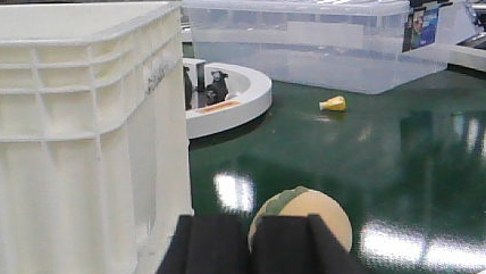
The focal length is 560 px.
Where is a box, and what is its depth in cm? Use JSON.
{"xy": [344, 40], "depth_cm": 113.3}
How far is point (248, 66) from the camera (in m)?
1.341
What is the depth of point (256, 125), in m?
0.912
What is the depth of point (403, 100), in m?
1.029
